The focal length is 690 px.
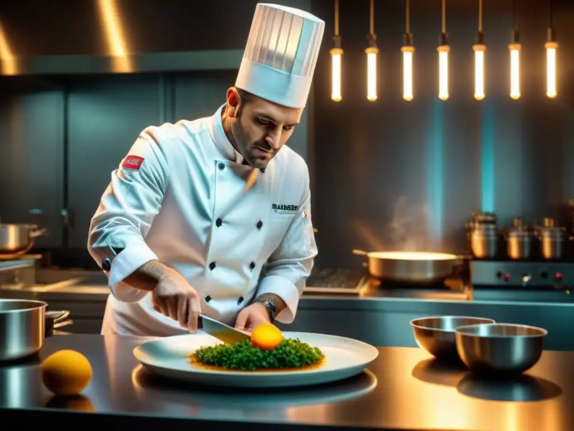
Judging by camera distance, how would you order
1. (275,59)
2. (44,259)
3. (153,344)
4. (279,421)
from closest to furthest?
1. (279,421)
2. (153,344)
3. (275,59)
4. (44,259)

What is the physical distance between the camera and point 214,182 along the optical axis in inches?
78.5

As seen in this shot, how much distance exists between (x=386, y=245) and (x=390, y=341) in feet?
2.92

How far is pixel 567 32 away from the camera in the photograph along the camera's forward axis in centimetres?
355

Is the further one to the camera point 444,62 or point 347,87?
point 347,87

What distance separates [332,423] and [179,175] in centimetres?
111

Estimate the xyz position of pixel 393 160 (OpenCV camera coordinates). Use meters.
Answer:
(0.58, -0.30, 3.74)

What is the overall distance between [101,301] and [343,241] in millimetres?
1348

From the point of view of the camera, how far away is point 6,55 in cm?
358

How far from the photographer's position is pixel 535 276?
123 inches

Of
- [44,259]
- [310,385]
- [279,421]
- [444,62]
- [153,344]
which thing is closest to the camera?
[279,421]

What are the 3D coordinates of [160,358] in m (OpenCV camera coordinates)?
(-0.25, 0.28, 1.36)

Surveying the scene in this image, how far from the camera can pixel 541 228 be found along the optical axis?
330 cm

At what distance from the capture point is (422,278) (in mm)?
3105

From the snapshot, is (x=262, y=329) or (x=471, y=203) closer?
(x=262, y=329)

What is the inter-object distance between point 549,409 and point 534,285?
7.00ft

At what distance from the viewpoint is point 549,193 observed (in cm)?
358

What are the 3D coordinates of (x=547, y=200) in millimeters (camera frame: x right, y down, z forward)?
(1356, -77, 3582)

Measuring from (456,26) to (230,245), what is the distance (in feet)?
7.43

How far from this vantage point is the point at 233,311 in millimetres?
2016

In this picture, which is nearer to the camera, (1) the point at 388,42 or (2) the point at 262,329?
(2) the point at 262,329

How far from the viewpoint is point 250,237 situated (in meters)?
2.03

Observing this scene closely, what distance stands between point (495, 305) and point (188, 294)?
6.14 feet
